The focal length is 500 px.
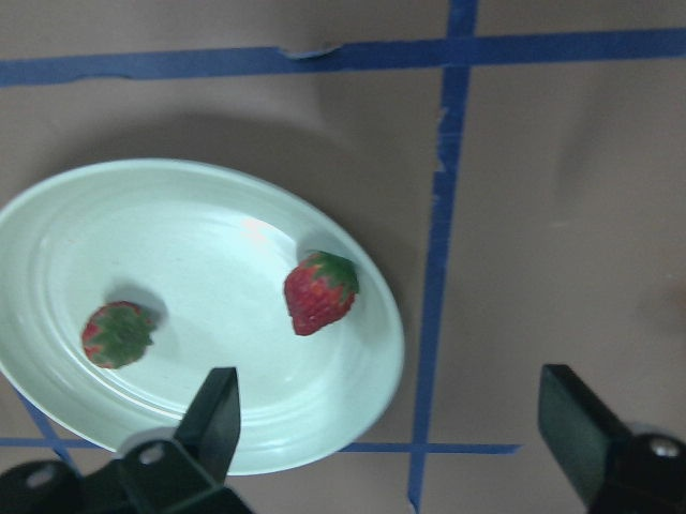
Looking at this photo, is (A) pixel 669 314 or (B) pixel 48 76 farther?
(A) pixel 669 314

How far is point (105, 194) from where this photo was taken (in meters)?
0.199

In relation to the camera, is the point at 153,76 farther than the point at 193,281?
No

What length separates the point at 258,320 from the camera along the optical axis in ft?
0.809

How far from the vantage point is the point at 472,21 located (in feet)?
0.559

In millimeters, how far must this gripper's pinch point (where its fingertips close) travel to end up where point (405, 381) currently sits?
123

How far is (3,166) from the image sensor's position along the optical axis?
20.8cm

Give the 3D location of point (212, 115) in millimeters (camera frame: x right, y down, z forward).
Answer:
(-53, -54, 192)

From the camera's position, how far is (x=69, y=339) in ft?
0.835

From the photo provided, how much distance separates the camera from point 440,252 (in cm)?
22.6

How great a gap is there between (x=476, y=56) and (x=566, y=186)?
0.219ft

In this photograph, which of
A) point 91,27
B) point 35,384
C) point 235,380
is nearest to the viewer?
point 235,380

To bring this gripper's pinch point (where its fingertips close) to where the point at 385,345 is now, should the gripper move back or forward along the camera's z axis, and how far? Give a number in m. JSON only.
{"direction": "forward", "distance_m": 0.081}

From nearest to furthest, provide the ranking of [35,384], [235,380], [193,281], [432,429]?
[235,380], [193,281], [35,384], [432,429]

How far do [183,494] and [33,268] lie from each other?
0.186 meters

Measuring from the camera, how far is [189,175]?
0.619 ft

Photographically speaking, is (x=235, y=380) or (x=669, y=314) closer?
(x=235, y=380)

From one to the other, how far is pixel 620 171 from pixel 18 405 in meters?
0.351

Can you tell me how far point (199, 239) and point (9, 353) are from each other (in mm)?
118

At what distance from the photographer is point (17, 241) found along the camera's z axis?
20.9cm

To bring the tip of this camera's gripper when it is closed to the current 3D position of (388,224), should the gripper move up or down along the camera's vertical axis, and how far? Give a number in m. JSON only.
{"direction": "up", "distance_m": 0.052}

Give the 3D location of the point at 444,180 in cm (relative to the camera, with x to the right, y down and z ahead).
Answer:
(3.8, -3.1, 20.5)

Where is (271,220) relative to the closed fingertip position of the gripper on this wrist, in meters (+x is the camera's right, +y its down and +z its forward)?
(-0.044, -0.053, 0.047)

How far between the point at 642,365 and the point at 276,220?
20.5 cm

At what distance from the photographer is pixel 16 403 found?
0.996 ft

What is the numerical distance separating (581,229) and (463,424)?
14.2cm

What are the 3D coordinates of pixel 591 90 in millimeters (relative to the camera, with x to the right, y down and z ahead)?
(87, -60, 182)
